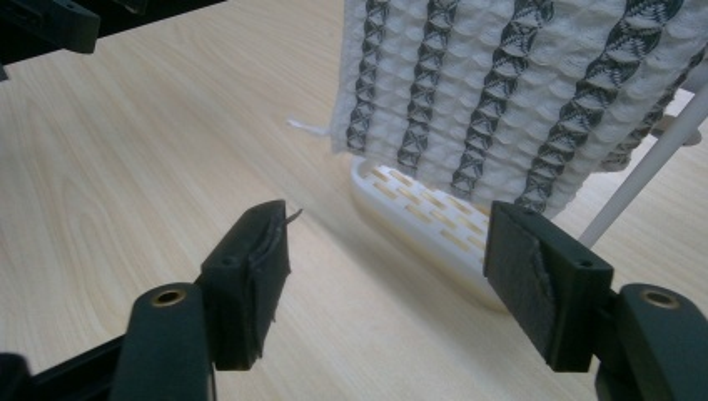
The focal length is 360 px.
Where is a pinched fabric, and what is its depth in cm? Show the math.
Pixel: (505, 96)
Endpoints: (336, 107), (663, 107)
Span in the image = 663 - 336 = 327 px
Physical span ≈ 14.9 cm
Depth = focal length × physical span / span in the image = 360 × 14.9 / 327 = 16.4 cm
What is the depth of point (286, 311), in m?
0.226
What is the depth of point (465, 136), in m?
0.182
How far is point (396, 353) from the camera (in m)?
0.209
